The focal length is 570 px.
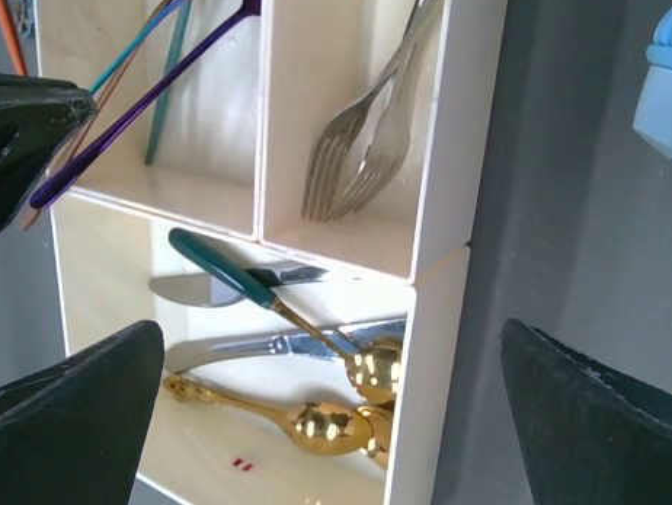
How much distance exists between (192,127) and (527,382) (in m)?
0.271

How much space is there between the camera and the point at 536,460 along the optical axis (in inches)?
4.85

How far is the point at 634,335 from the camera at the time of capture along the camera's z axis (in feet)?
0.804

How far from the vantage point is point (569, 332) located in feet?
0.851

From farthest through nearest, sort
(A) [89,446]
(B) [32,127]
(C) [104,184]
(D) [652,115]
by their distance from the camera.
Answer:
1. (C) [104,184]
2. (B) [32,127]
3. (D) [652,115]
4. (A) [89,446]

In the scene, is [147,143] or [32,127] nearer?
[32,127]

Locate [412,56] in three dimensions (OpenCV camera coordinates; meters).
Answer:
(0.034, -0.088, 0.254)

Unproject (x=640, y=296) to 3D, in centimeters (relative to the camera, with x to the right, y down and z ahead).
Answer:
(13.0, 1.9, 24.0)

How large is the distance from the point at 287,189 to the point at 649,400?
0.603 ft

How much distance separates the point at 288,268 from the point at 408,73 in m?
0.128

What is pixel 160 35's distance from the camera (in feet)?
1.114

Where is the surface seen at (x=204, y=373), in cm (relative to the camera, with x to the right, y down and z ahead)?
(-9.0, 8.3, 39.3)

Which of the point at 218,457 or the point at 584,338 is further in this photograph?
the point at 218,457

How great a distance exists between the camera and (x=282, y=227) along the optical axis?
254 mm

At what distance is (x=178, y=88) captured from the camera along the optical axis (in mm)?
342

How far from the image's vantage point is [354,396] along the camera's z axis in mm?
330

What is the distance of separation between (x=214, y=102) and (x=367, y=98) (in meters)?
0.111

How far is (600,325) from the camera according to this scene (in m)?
0.252

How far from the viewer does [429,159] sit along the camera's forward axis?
0.199 meters

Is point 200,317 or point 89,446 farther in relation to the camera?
point 200,317

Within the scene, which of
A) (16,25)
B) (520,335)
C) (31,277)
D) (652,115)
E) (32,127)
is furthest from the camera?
(31,277)

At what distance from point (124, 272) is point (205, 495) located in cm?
15.1
